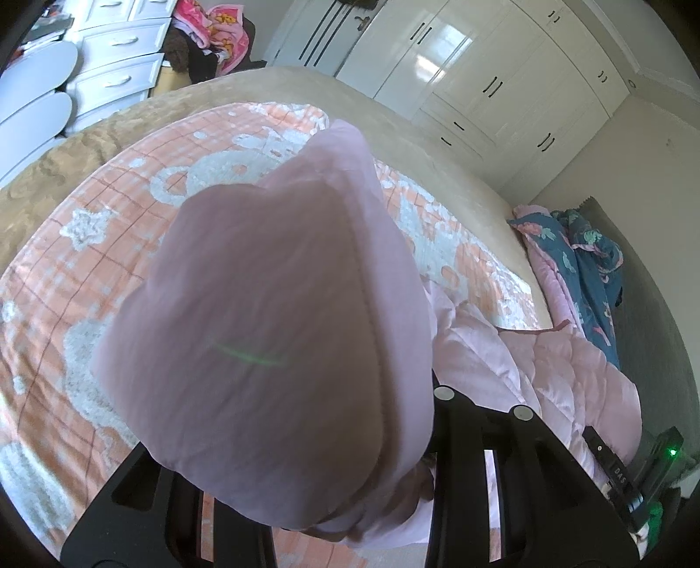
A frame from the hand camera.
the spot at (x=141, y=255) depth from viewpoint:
21.1 centimeters
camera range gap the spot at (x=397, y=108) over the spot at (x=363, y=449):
200.7 centimeters
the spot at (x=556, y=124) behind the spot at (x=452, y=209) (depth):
94.2 centimeters
